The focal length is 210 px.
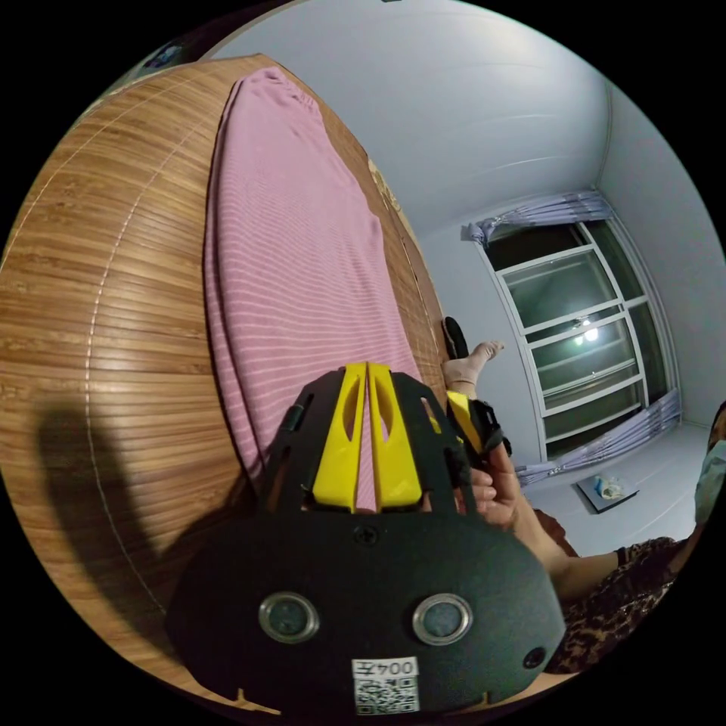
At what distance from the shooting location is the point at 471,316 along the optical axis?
78.19 inches

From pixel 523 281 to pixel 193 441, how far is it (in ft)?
8.77

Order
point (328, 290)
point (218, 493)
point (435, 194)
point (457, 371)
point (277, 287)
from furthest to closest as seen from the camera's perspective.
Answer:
point (435, 194)
point (457, 371)
point (328, 290)
point (277, 287)
point (218, 493)

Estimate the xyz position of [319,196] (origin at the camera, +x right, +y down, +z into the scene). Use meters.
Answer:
(-0.052, -0.195, 0.190)

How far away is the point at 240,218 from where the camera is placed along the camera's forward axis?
9.9 cm

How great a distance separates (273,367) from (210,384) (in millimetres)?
34

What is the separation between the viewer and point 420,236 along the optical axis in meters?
2.20

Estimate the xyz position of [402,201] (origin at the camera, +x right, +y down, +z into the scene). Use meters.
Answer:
(0.358, -1.633, 1.673)

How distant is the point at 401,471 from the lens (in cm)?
6.8

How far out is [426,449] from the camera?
0.07m

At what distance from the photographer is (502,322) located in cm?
185.3

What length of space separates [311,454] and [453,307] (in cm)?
230.8

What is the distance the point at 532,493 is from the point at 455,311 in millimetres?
2010

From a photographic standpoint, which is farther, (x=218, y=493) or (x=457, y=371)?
(x=457, y=371)

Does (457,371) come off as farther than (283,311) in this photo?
Yes

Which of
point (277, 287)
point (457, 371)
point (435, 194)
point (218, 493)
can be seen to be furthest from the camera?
point (435, 194)

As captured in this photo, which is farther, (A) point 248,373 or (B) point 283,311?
(B) point 283,311

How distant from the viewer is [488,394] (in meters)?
1.88

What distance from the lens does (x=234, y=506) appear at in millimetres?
75

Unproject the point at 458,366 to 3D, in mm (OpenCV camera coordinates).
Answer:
(297, -13, 646)

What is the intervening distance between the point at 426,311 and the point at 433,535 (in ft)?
2.33

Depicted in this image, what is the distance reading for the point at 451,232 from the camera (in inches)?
81.75

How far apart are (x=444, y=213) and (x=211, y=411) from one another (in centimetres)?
267.7
